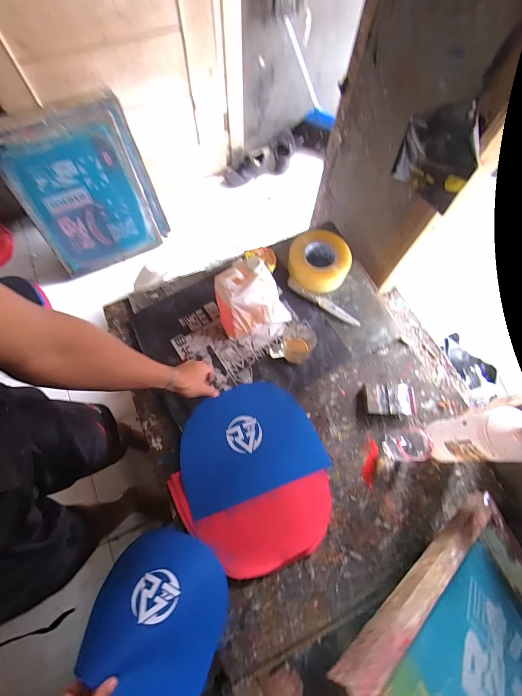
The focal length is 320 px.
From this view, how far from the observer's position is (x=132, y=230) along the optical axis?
146.3cm

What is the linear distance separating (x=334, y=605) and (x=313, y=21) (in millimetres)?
1917

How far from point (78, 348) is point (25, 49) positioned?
4.149 ft

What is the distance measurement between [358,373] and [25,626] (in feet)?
4.14

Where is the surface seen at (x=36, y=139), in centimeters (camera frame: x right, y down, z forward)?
(-78.2, -72.5, 111.6)

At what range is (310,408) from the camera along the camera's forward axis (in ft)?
2.36

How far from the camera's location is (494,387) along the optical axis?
1048mm

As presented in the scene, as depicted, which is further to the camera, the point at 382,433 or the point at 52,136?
the point at 52,136

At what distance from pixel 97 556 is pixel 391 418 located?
44.13 inches

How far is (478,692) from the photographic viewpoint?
0.44 metres

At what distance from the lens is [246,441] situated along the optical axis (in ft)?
2.24

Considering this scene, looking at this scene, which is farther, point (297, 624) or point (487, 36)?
point (297, 624)

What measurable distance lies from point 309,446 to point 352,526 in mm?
174

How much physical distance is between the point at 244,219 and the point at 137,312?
138.0 centimetres

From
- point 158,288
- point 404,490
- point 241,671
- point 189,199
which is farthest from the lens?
point 189,199

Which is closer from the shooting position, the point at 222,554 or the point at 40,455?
the point at 40,455

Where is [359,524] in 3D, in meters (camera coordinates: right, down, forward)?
(0.198, 0.357, 0.648)

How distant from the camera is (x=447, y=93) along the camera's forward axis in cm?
49.8

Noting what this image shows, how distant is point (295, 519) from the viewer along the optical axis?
0.63 metres

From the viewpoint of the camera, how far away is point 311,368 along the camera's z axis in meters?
0.75

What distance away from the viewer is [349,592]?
1.988ft

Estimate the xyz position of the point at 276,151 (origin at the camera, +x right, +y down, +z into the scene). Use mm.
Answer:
(87, -1072, 1744)

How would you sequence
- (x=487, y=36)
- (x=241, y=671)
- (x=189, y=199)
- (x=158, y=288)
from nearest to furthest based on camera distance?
1. (x=487, y=36)
2. (x=241, y=671)
3. (x=158, y=288)
4. (x=189, y=199)
